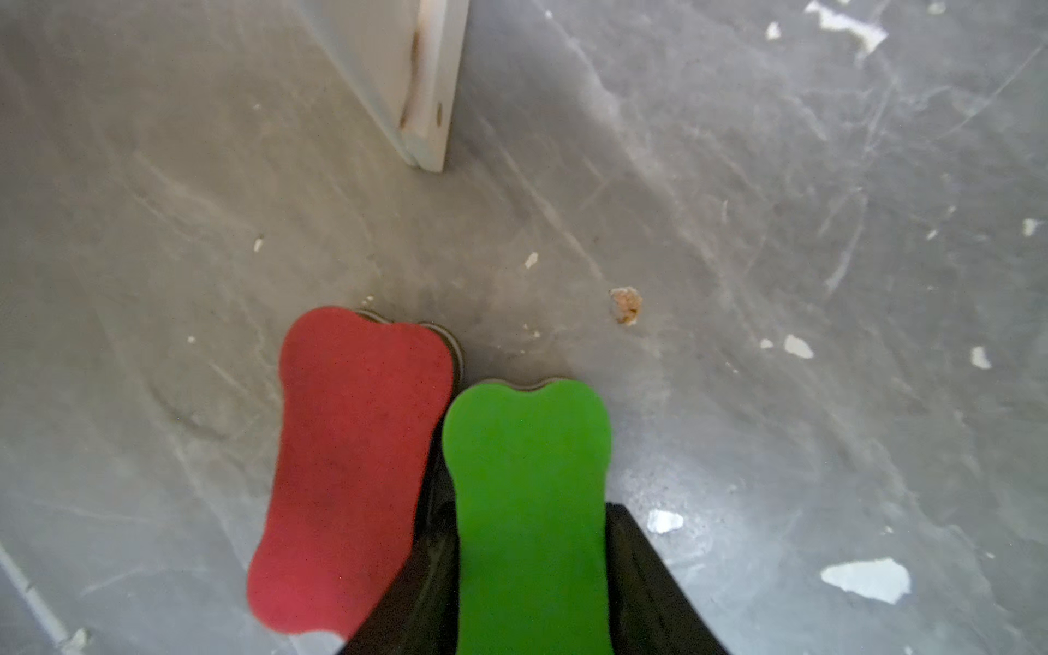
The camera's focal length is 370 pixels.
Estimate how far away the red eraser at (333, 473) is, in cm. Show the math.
True span ≈ 3.5 cm
Endpoints: (276, 465), (422, 486)
Span in pixels = sqrt((422 - 276)^2 + (486 - 465)^2) = 148 px
Depth = focal length * true span / span in pixels = 370 * 3.5 / 148 = 8.8 cm
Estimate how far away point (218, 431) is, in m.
0.103
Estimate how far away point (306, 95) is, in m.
0.101
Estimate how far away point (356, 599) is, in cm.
8.7
